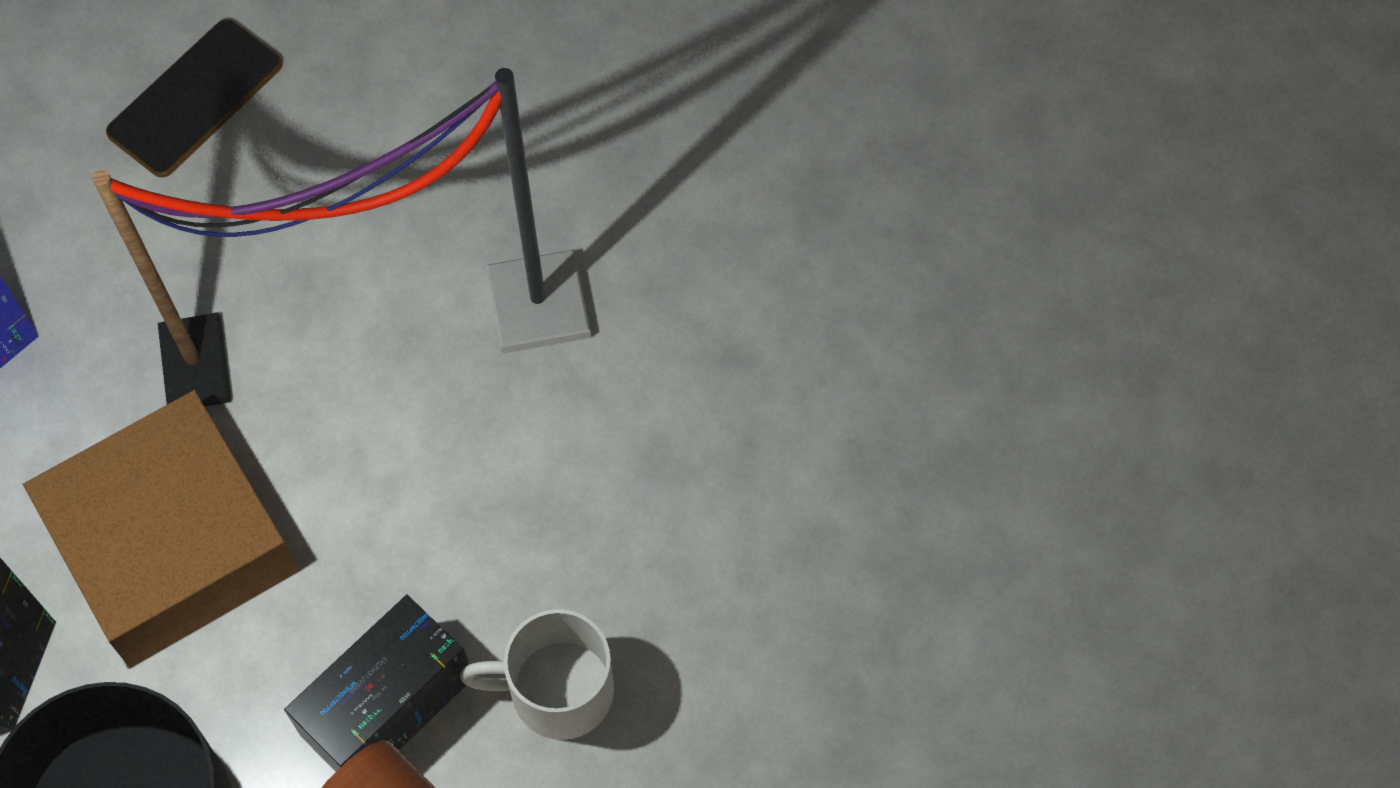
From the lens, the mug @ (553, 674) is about 1.76 m away.
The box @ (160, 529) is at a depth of 1.74 m.
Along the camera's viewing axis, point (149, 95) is 1.98 m out.
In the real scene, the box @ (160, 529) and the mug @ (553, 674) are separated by 0.33 m, point to point.
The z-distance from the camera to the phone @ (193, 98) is 1.97 m.
